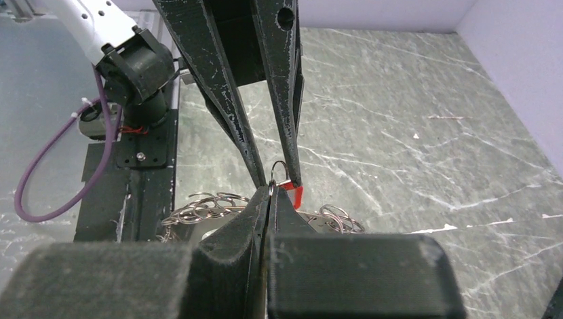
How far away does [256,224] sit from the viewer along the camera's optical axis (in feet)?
0.309

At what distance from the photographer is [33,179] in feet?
1.349

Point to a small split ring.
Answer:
(279, 167)

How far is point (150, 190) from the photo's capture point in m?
0.427

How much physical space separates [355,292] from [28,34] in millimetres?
753

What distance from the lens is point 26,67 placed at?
511 mm

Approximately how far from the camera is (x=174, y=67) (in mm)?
455

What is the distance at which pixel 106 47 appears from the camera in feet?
1.157

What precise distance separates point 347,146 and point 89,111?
435 millimetres

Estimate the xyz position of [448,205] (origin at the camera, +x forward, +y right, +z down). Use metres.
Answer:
(0.485, 0.279, 0.077)

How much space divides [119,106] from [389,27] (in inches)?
26.38

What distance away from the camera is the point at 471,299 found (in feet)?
1.342

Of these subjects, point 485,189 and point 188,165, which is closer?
point 188,165

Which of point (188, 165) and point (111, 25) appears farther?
point (188, 165)

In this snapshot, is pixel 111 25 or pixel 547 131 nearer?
pixel 111 25

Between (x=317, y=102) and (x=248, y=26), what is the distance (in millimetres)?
423

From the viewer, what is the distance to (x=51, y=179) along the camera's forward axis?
1.358 ft

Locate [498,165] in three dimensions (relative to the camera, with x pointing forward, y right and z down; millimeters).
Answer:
(548, 412, 11)

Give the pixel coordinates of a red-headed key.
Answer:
(297, 195)
